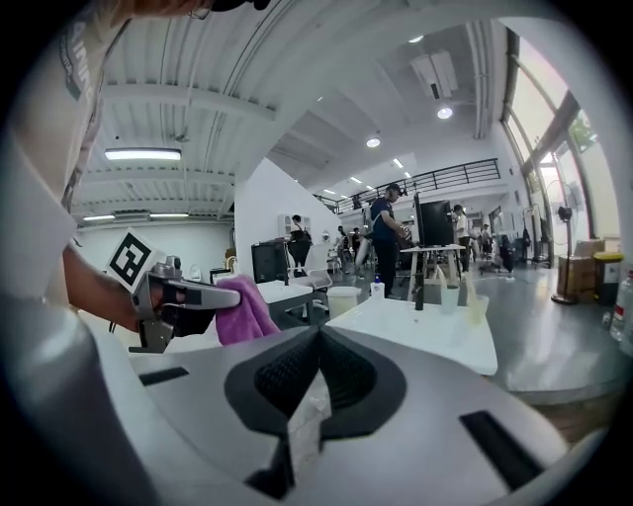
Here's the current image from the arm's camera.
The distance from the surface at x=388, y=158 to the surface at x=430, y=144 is 1.7 m.
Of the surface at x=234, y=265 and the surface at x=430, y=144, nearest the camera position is the surface at x=234, y=265.
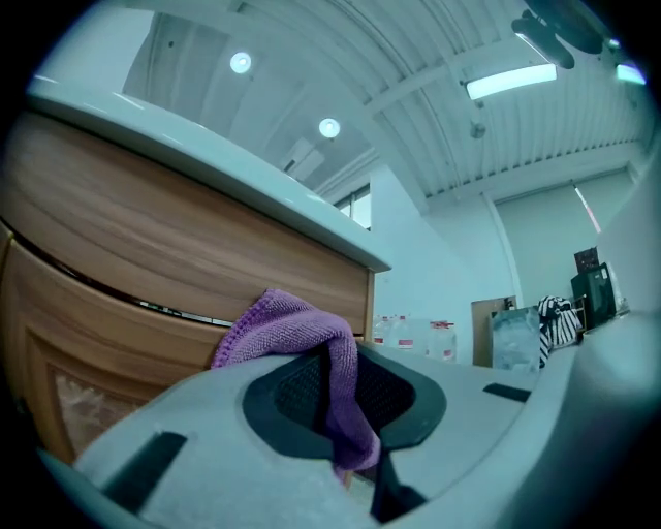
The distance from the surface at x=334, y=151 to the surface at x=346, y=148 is 0.4 m.
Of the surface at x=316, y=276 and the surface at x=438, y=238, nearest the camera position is the surface at x=316, y=276.
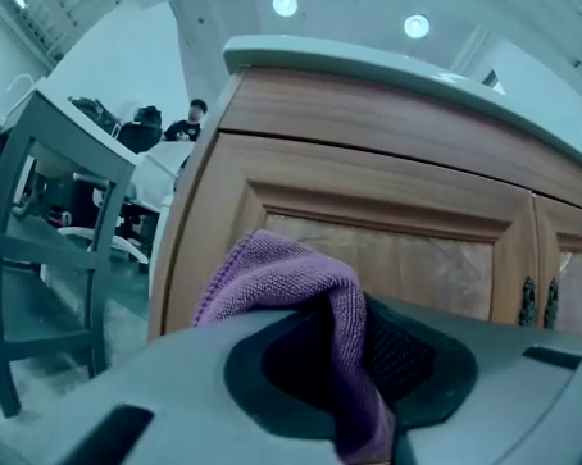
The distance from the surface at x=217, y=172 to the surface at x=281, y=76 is 0.1 m.
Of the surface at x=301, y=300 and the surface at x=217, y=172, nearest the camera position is the surface at x=301, y=300.
